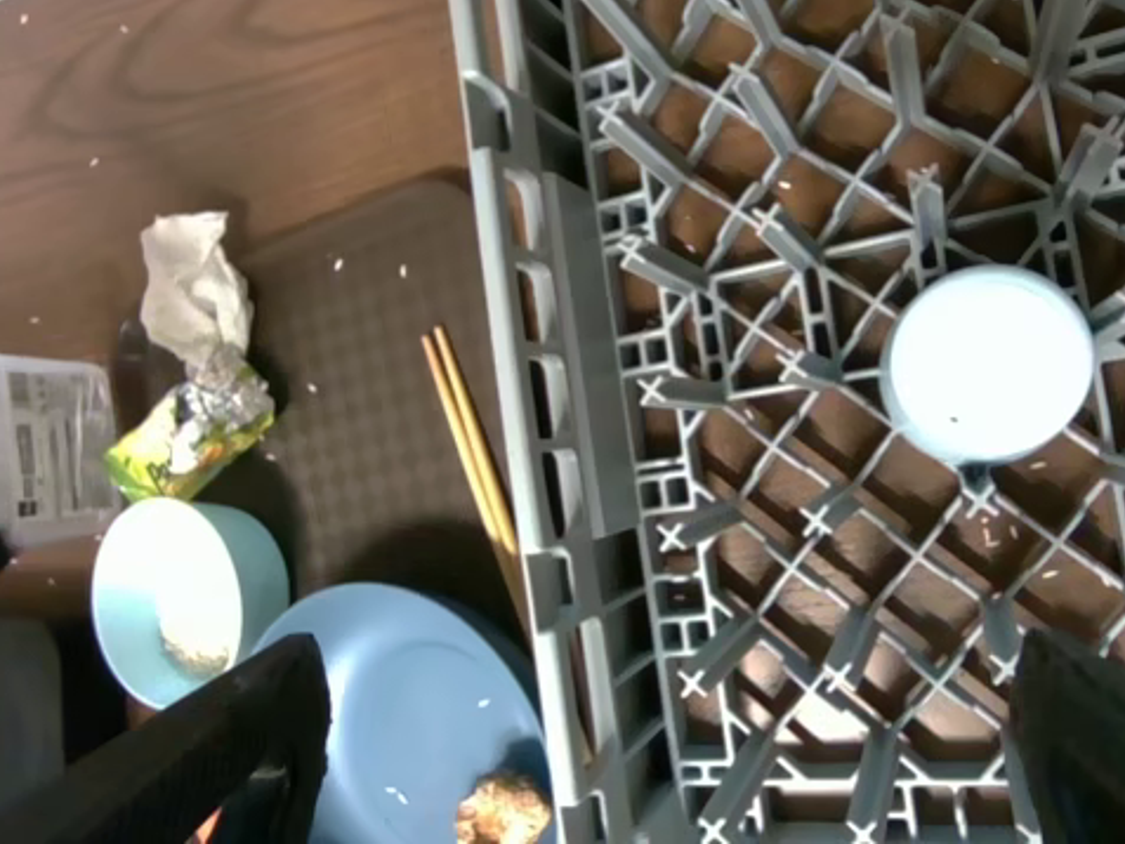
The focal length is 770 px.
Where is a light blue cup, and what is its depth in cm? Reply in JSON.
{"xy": [178, 541], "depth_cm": 45.6}
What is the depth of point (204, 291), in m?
0.444
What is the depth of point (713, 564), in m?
0.359
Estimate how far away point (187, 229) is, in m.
0.449
